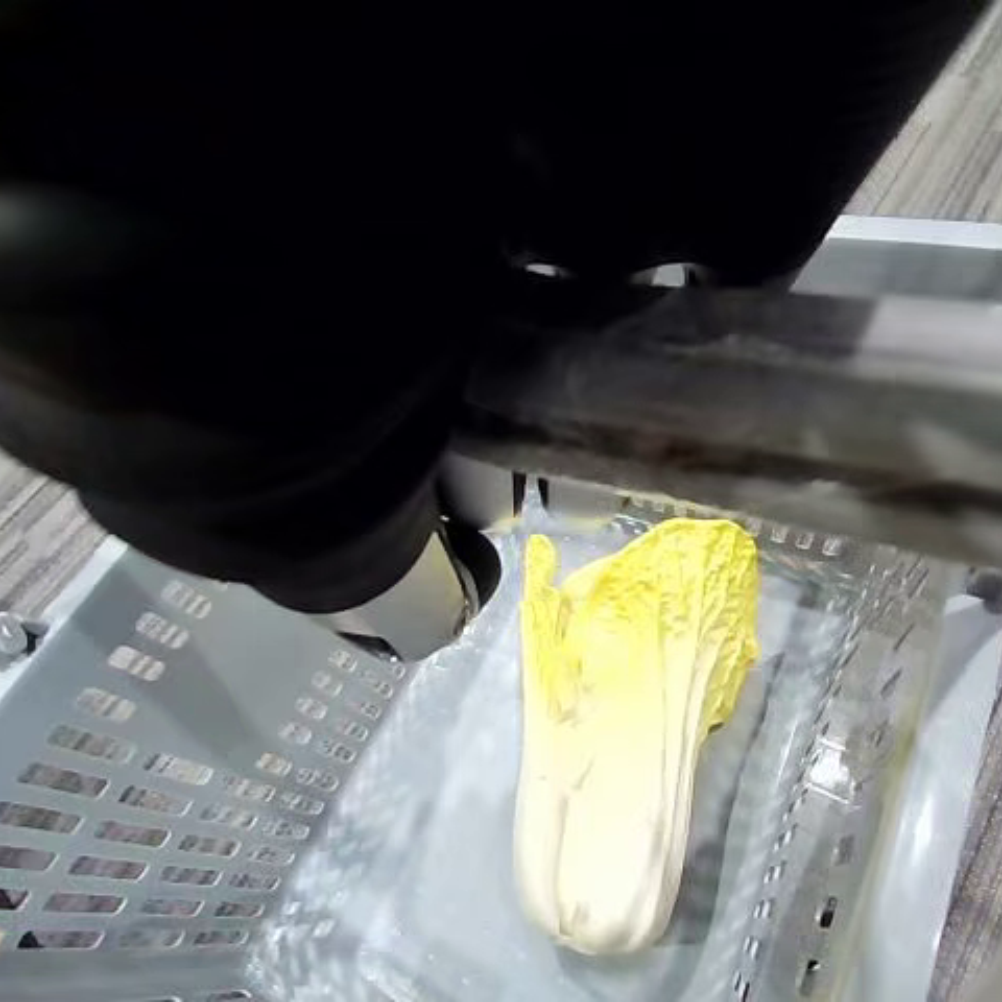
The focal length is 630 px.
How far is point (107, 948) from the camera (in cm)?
26.4
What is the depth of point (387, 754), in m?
0.360
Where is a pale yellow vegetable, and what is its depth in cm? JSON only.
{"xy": [646, 614], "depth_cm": 28.1}
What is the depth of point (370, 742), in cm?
36.3
